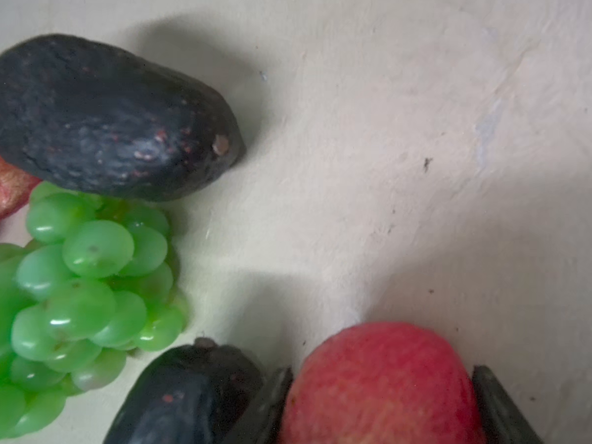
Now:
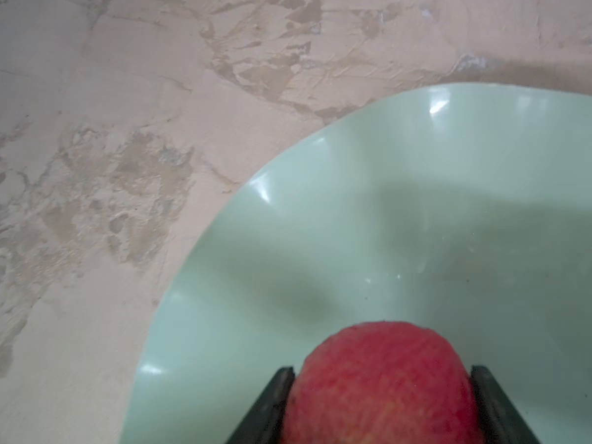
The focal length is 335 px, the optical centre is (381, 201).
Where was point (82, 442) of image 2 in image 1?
out of view
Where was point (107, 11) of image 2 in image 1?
out of view
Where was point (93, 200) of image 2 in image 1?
out of view
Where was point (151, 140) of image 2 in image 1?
out of view
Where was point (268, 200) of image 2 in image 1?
out of view
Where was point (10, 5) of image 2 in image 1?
out of view
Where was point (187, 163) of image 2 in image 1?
out of view
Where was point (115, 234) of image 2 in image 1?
out of view
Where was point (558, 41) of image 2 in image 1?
out of view
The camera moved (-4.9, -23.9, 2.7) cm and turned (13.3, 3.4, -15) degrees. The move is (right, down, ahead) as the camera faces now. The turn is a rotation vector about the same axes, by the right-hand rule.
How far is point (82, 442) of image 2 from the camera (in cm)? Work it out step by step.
Same point in image 1: out of view, so can't triangulate
Depth ≈ 18.7 cm
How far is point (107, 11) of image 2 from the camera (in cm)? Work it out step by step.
Same point in image 1: out of view, so can't triangulate
Depth ≈ 30.0 cm
